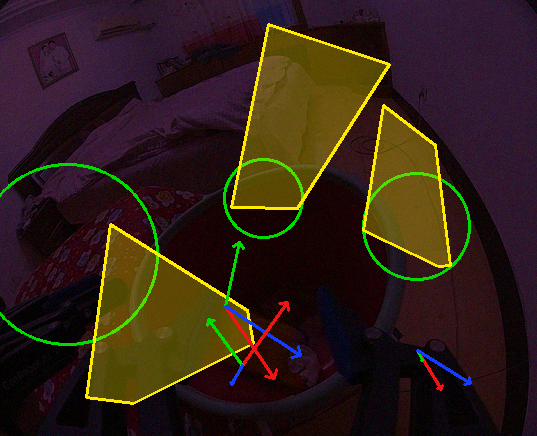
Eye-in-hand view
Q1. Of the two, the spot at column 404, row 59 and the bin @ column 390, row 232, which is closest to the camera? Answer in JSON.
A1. {"value": "bin @ column 390, row 232"}

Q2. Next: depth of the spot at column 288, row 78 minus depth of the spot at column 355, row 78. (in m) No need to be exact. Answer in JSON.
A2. {"value_m": -0.8}

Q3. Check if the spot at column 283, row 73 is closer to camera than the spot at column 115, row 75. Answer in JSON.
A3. {"value": true}

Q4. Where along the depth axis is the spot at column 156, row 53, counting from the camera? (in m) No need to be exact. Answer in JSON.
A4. {"value_m": 2.8}

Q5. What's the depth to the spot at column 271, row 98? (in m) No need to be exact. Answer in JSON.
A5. {"value_m": 0.9}

